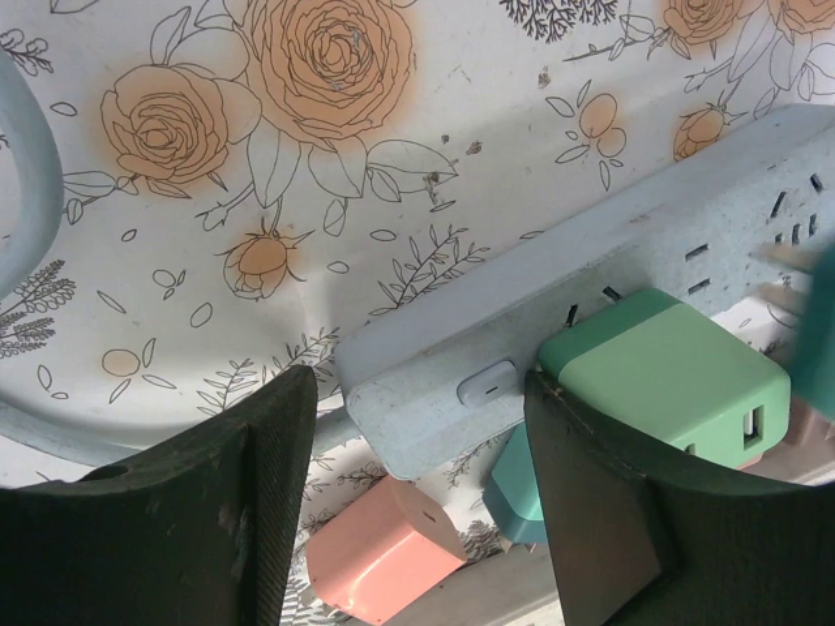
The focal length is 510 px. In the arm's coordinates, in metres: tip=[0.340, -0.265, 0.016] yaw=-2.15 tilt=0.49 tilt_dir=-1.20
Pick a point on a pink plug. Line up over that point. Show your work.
Pink plug: at (385, 554)
Where the gripper would land: (416, 378)
Gap right in the picture ~ -0.013 m
Gap up in the picture ~ -0.065 m
Picture right, in the arm's axes = (cos(yaw), sin(yaw)) = (cos(-2.15), sin(-2.15)) = (-0.547, -0.837)
Picture up, in the arm's axes = (-sin(yaw), cos(yaw)) = (0.837, -0.547)
Move = gap right * picture right + gap up * picture up = -0.013 * (-0.547, -0.837) + (-0.065) * (0.837, -0.547) = (-0.047, 0.046) m
New position = tip + move = (0.340, -0.265) + (-0.047, 0.046) = (0.293, -0.219) m
Length of the move = sqrt((-0.047)**2 + 0.046**2) = 0.066 m
Lined up already (within 0.02 m)? 0.066 >= 0.02, so no
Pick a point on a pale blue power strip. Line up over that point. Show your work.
Pale blue power strip: at (613, 261)
Where the gripper would land: (416, 378)
Gap right in the picture ~ 0.054 m
Gap up in the picture ~ 0.034 m
Picture right, in the arm's axes = (cos(yaw), sin(yaw)) = (cos(-2.15), sin(-2.15)) = (-0.547, -0.837)
Picture up, in the arm's axes = (-sin(yaw), cos(yaw)) = (0.837, -0.547)
Move = gap right * picture right + gap up * picture up = 0.054 * (-0.547, -0.837) + 0.034 * (0.837, -0.547) = (-0.001, -0.064) m
New position = tip + move = (0.340, -0.265) + (-0.001, -0.064) = (0.339, -0.329) m
Length of the move = sqrt((-0.001)**2 + (-0.064)**2) = 0.064 m
Lined up already (within 0.02 m)? 0.064 >= 0.02, so no
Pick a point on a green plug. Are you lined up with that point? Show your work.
Green plug: at (659, 372)
Where the gripper would land: (416, 378)
Gap right in the picture ~ 0.050 m
Gap up in the picture ~ 0.016 m
Picture right, in the arm's axes = (cos(yaw), sin(yaw)) = (cos(-2.15), sin(-2.15)) = (-0.547, -0.837)
Picture up, in the arm's axes = (-sin(yaw), cos(yaw)) = (0.837, -0.547)
Move = gap right * picture right + gap up * picture up = 0.050 * (-0.547, -0.837) + 0.016 * (0.837, -0.547) = (-0.014, -0.051) m
New position = tip + move = (0.340, -0.265) + (-0.014, -0.051) = (0.326, -0.316) m
Length of the move = sqrt((-0.014)**2 + (-0.051)**2) = 0.053 m
Lined up (within 0.02 m)? 0.053 >= 0.02, so no
